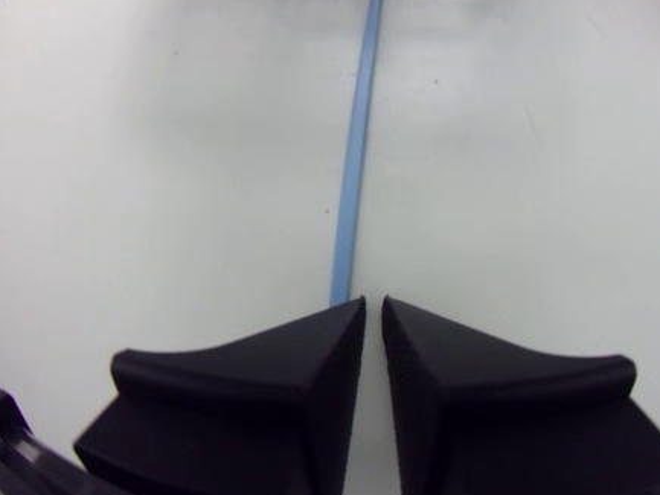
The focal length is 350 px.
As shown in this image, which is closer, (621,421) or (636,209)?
(621,421)

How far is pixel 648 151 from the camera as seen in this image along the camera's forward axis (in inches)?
3.60

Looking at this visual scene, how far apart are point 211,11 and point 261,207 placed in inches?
3.65

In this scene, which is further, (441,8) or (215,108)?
(215,108)

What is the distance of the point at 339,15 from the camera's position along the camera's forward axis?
110mm

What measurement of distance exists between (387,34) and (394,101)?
0.027m

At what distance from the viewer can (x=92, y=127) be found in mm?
139

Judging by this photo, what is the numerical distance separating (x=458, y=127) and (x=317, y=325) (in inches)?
3.15

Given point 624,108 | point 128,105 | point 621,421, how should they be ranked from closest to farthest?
1. point 621,421
2. point 624,108
3. point 128,105

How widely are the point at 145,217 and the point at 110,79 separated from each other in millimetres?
76

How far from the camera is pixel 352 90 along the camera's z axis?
11.3 cm

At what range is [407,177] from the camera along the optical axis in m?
0.113

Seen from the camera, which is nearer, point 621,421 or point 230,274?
point 621,421

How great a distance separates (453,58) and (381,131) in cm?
3.9

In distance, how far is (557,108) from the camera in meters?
0.099

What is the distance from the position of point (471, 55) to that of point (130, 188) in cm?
15.2

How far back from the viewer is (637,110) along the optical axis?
9.0cm

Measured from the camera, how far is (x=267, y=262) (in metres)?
0.126

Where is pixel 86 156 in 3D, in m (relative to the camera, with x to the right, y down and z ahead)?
(-0.128, -0.043, 0.141)

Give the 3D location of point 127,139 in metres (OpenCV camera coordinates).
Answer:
(-0.095, -0.047, 0.135)

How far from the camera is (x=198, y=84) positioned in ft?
0.408

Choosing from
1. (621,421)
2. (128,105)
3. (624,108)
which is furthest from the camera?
(128,105)

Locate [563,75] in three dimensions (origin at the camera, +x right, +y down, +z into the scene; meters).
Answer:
(0.087, -0.064, 0.096)
